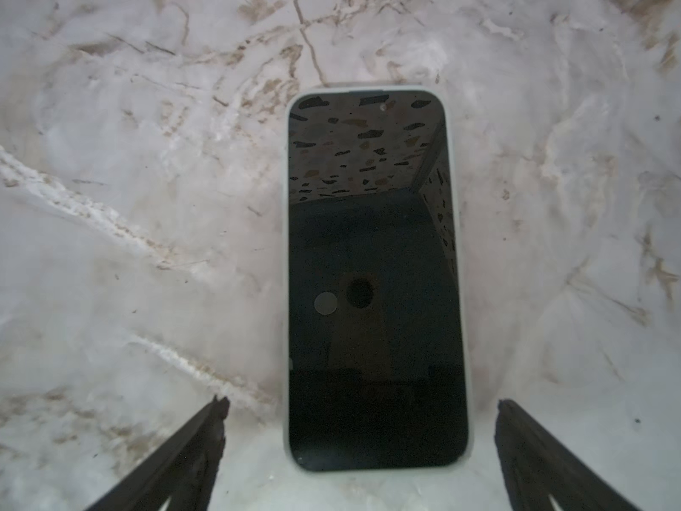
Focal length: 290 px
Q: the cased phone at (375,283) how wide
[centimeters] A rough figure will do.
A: around 7 centimeters
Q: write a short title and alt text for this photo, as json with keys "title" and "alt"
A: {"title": "phone on a marbled surface", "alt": "a phone with a dark, reflective screen and a pale edge lies face up on a white and brown marbled surface, with two dark gripper fingers at the bottom of the view"}
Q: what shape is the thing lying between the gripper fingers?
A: a tall rectangle with rounded corners
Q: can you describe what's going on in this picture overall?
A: a phone with its screen dark lies face up on a pale marbled surface with brown and white veins. its glossy screen reflects the surroundings, including a speckled pattern near the top. two dark gripper fingers poke in from the bottom, one on either side.
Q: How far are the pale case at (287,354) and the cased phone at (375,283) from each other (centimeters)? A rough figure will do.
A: around 4 centimeters
